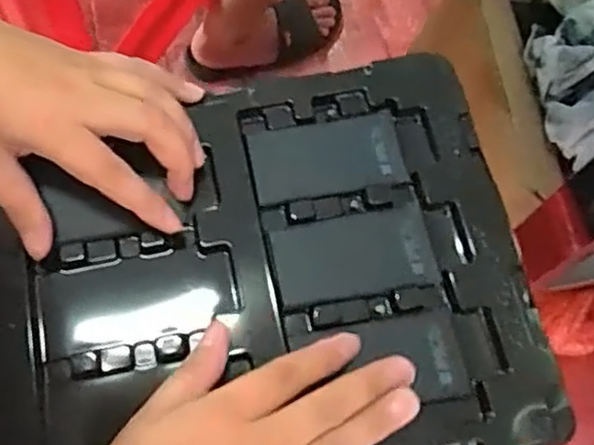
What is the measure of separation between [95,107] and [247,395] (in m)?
0.154

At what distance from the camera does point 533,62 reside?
0.734 m

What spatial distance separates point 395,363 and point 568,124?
1.434 feet

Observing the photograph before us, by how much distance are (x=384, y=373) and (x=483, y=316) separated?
0.202 feet

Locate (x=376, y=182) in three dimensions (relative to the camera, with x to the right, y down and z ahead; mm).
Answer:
(43, -22, 390)

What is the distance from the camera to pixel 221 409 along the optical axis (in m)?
0.314

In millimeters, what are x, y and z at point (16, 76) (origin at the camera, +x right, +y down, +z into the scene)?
(-133, -69, 327)

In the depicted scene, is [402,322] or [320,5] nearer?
[402,322]

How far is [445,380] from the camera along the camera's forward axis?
358 millimetres

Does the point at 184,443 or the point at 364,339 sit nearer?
the point at 184,443

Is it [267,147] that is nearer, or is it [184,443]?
[184,443]

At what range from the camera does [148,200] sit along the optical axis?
34.8 centimetres

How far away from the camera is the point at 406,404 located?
34.0cm

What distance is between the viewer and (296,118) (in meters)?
0.397

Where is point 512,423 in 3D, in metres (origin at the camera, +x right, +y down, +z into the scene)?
(0.102, 0.096, 0.348)

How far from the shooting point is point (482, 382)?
1.173ft

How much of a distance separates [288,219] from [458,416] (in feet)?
0.425

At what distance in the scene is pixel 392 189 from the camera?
1.278 feet

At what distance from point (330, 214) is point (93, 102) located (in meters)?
0.137

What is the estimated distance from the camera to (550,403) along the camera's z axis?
349 mm

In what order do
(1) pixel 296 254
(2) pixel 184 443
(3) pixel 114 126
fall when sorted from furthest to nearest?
(1) pixel 296 254, (3) pixel 114 126, (2) pixel 184 443

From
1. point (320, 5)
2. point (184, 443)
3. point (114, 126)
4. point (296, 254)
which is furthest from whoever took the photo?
point (320, 5)
